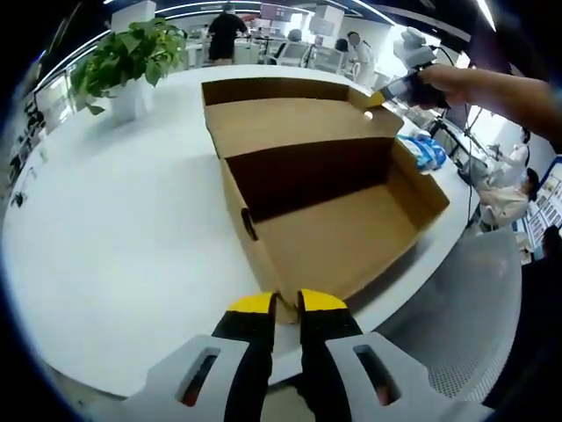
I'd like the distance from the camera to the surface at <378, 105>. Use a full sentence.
The estimated depth of the surface at <378, 105> from the camera is 27.5 centimeters.
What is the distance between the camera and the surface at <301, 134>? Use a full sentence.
The z-distance from the camera to the surface at <301, 134> is 21.1 centimeters.
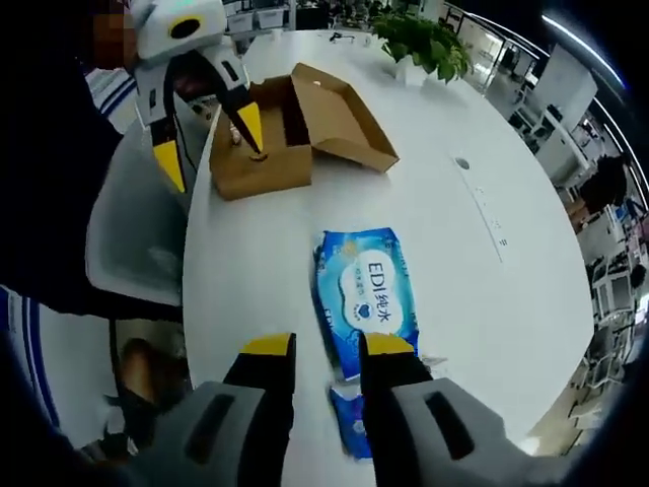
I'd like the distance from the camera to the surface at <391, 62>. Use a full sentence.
The estimated depth of the surface at <391, 62> from the camera is 71.9 centimeters.
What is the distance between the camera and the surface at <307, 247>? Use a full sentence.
The z-distance from the camera to the surface at <307, 247> is 31.1 centimeters.
